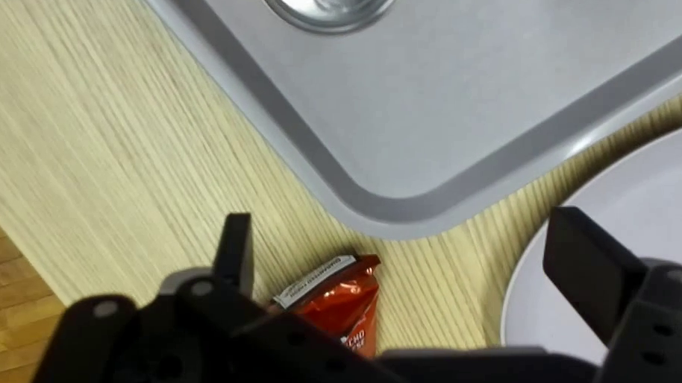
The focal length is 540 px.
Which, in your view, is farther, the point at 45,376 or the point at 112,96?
the point at 112,96

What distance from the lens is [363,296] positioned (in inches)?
13.02

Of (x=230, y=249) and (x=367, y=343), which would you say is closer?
(x=230, y=249)

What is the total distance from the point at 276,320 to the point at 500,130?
0.799 ft

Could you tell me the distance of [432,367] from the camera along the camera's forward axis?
0.093m

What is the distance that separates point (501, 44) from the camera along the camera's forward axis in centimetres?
28.8

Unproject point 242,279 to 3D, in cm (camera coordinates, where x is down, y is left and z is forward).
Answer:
(2.0, 2.3, 12.7)

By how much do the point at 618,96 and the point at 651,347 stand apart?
0.784ft

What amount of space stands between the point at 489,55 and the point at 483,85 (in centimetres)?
1.6

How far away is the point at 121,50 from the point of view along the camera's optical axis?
282 millimetres

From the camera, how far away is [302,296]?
317 mm

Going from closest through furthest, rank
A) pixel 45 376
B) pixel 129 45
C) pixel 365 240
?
pixel 45 376 < pixel 129 45 < pixel 365 240

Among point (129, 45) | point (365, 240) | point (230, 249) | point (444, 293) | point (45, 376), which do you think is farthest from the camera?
point (444, 293)

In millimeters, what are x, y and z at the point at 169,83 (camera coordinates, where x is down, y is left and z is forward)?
(-59, 95, 292)

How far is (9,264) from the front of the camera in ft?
3.957

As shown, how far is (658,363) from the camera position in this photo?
8.9 cm

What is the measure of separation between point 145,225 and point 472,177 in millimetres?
200

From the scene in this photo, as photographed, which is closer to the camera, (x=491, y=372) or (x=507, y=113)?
(x=491, y=372)

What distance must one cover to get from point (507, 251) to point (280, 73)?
18.2 cm

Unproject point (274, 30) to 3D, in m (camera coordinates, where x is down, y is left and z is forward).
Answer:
(-0.084, 0.034, 0.278)

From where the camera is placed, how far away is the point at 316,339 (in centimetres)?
9.1

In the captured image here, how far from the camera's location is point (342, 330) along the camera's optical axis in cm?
31.6
